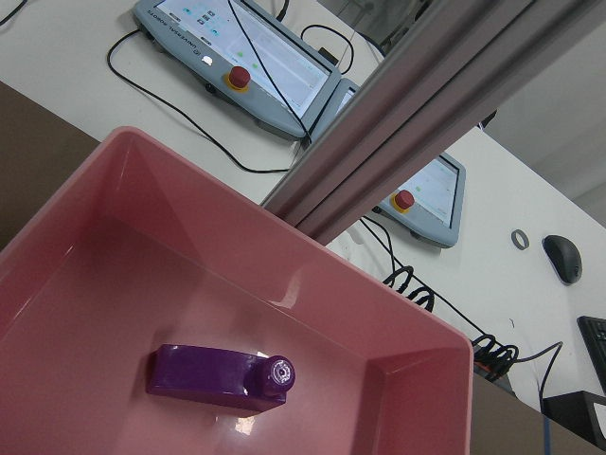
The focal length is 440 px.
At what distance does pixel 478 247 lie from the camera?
0.812 meters

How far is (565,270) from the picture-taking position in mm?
903

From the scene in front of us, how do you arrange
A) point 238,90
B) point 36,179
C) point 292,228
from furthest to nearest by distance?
point 238,90 > point 36,179 > point 292,228

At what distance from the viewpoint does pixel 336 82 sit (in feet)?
2.521

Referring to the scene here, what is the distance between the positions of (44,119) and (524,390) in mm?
739

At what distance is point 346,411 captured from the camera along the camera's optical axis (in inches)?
15.37

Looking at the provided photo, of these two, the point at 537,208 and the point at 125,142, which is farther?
the point at 537,208

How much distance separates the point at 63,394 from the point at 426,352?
286 mm

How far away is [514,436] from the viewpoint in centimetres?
48.8

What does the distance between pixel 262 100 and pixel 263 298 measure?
0.355 m

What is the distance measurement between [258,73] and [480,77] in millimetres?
498

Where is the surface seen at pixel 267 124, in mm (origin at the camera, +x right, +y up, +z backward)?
(-54, 159, -664)

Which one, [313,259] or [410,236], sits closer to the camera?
[313,259]

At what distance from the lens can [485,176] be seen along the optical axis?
950mm

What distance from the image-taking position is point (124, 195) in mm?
341

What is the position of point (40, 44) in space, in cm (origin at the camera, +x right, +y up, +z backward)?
(-32.6, 23.0, -54.3)

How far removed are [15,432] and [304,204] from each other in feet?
0.784

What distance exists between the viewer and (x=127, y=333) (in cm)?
32.9

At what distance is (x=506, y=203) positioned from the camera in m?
0.942

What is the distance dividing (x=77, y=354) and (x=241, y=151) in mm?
384

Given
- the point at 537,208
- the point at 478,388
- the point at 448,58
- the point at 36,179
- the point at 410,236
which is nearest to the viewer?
the point at 448,58

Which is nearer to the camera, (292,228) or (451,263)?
(292,228)

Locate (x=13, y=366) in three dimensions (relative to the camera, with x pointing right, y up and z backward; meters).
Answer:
(-0.187, -0.088, -0.283)
